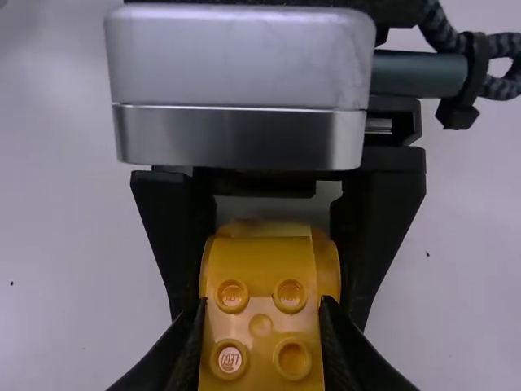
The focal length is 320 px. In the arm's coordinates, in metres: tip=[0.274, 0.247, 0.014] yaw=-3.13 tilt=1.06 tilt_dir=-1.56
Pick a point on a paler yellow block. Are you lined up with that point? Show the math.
Paler yellow block: pixel (269, 272)
Spot straight below the gripper: (263, 316)
Error right in the image ≈ 0.001 m
Error up in the image ≈ 0.011 m
Image right, in the arm's axes = (cos(yaw), sin(yaw)) = (cos(-3.13), sin(-3.13)) = (-1.000, -0.012)
Image up, in the arm's axes = (-sin(yaw), cos(yaw)) = (0.012, -1.000)
Move = error right · image right + error up · image up = 0.001 · (-1.000, -0.012) + 0.011 · (0.012, -1.000) = (-0.001, -0.011) m
Target = tip + move = (0.274, 0.247) + (-0.001, -0.011) = (0.273, 0.236) m
Length of the move = √((-0.001)² + (-0.011)²) = 0.011 m
Lined up (within 0.02 m)? 0.011 < 0.02, so yes
